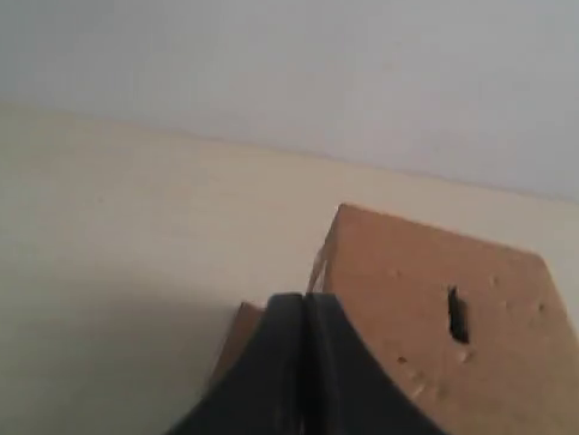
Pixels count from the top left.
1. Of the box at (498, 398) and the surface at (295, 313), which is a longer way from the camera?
the box at (498, 398)
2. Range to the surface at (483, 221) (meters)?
0.635 m
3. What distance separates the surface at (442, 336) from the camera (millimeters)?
281 mm
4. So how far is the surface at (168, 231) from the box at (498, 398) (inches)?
12.6 in
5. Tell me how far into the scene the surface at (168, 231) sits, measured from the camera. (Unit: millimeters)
502 mm
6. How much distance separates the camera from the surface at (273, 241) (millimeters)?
520 mm
